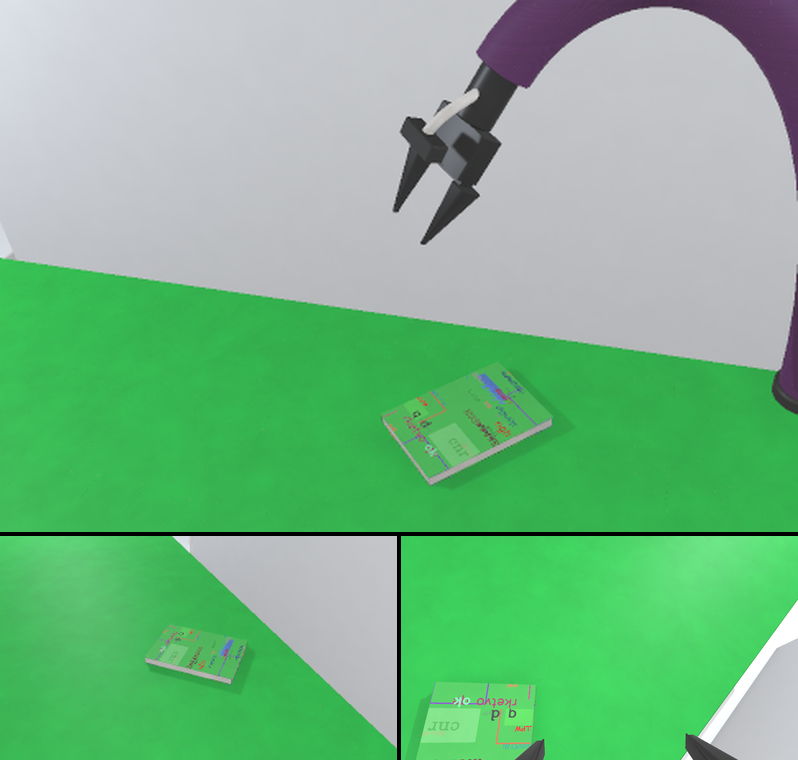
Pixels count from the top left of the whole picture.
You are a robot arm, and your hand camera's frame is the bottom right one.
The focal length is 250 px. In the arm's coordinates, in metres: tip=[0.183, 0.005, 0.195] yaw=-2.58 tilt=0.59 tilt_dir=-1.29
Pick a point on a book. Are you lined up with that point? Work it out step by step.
Book: pixel (478, 722)
Spot straight below the gripper: (569, 753)
Offset right in the image ≈ -0.125 m
Offset up in the image ≈ 0.044 m
Image right, in the arm's axes = (cos(yaw), sin(yaw)) = (cos(-2.58), sin(-2.58)) = (-0.846, -0.533)
Image up, in the arm's axes = (-sin(yaw), cos(yaw)) = (0.533, -0.846)
Move = offset right × image right + offset up × image up = -0.125 × (-0.846, -0.533) + 0.044 × (0.533, -0.846) = (0.129, 0.029) m
Target = tip + move = (0.183, 0.005) + (0.129, 0.029) = (0.312, 0.034) m
Distance to move = √(0.129² + 0.029²) = 0.132 m
Lined up (within 0.02 m)? 0.132 ≥ 0.02, so no
